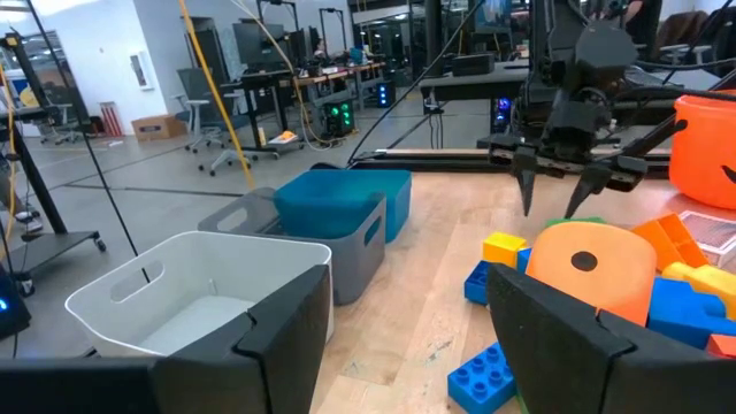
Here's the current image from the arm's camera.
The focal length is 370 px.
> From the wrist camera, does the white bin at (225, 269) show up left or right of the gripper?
left
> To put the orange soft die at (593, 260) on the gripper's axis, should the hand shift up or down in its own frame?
down
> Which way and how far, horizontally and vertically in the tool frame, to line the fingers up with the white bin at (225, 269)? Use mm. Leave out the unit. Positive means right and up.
[-169, -143]
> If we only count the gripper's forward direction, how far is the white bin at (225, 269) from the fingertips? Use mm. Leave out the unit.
261
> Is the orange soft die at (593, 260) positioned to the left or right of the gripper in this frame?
right
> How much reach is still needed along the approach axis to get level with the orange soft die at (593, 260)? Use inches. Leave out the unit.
5.6
